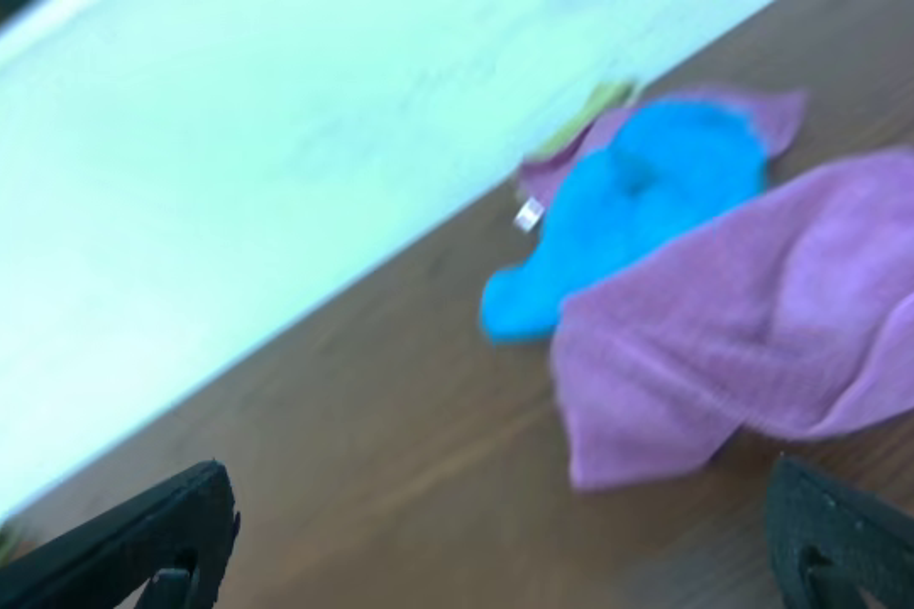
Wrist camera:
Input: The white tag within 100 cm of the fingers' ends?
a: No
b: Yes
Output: b
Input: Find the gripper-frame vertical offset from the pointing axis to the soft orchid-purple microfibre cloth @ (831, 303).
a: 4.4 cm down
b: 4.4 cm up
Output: a
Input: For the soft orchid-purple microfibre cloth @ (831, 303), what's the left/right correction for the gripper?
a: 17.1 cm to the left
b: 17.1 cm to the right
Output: b
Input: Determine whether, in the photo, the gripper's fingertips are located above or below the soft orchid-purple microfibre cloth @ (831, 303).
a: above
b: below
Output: b
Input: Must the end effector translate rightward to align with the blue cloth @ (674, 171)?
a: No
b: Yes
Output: b
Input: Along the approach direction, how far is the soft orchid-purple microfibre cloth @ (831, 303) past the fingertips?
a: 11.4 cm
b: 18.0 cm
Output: b
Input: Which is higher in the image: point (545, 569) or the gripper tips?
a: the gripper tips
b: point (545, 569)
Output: a
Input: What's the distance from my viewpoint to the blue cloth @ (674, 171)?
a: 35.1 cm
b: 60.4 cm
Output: a
